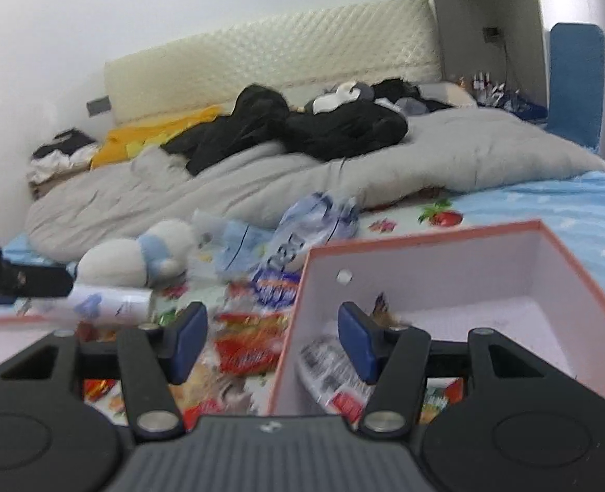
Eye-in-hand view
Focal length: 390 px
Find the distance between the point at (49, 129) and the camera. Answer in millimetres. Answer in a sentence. The point at (49, 129) lies at roughly 1880 millimetres from the camera.
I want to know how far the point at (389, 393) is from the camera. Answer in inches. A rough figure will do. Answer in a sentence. The range from the camera to the point at (389, 393) is 3 inches.
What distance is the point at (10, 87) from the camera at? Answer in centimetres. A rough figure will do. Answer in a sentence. The point at (10, 87) appears at a camera distance of 151 centimetres.
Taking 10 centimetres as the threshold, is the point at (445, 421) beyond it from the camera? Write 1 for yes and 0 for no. 0
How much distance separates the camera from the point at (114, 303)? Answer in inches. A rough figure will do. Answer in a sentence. In this image, the depth of the point at (114, 303) is roughly 21 inches.
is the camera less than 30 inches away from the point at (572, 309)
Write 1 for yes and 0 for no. 1
